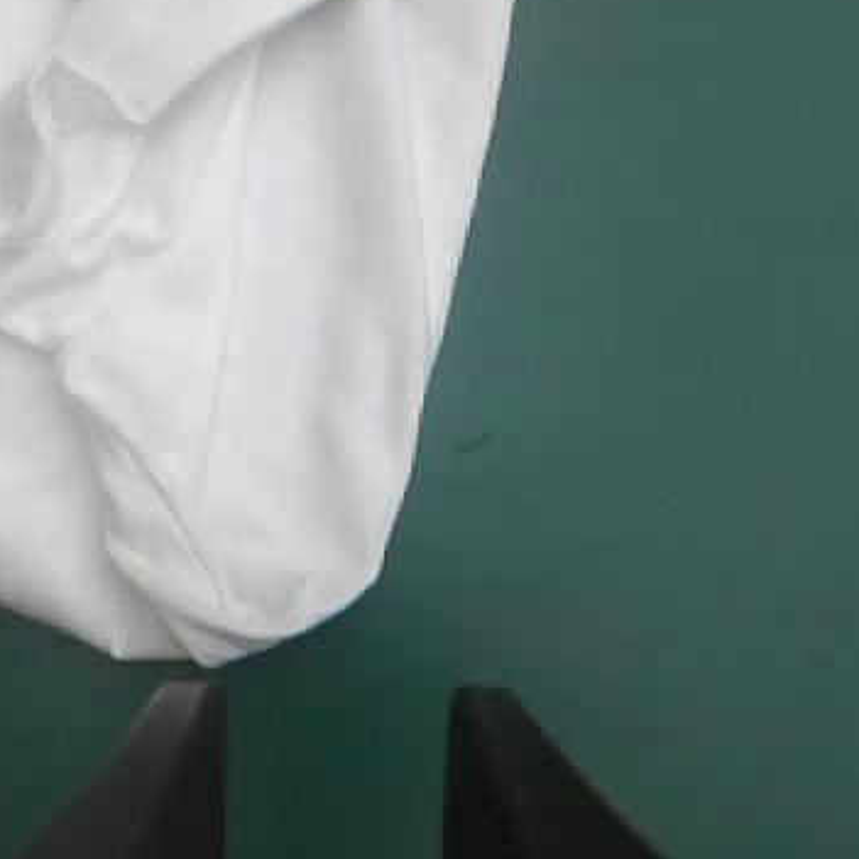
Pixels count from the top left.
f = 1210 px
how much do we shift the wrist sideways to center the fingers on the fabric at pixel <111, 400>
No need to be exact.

0.05 m left.

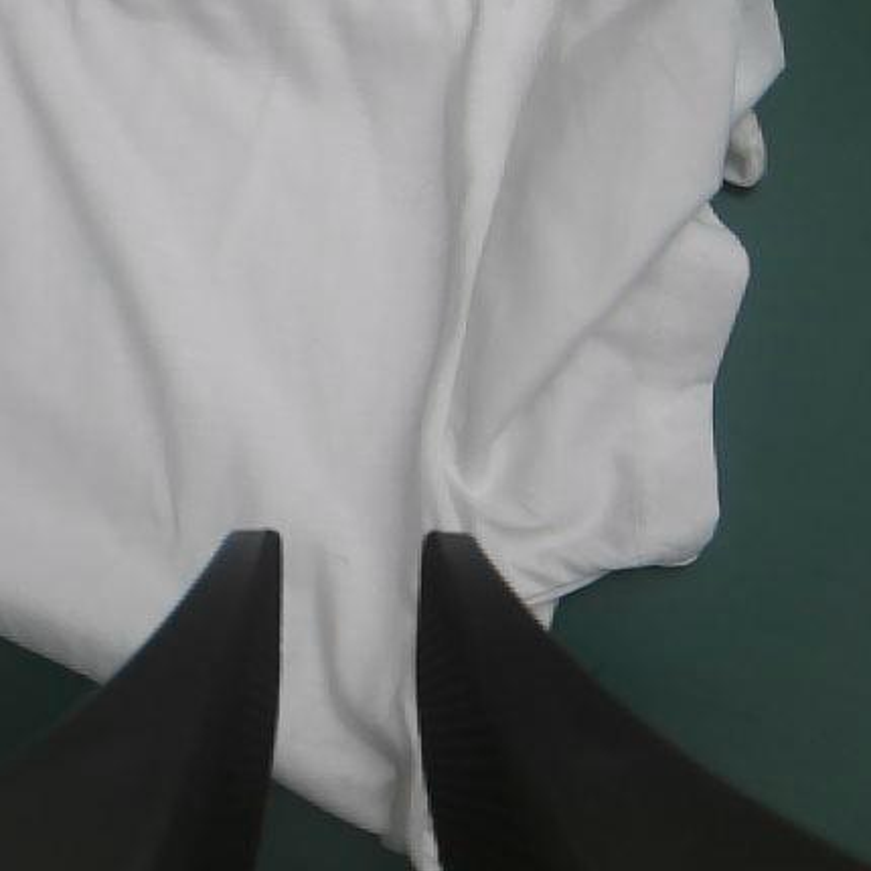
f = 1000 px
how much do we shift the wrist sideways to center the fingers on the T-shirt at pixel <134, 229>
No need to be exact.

0.07 m left.

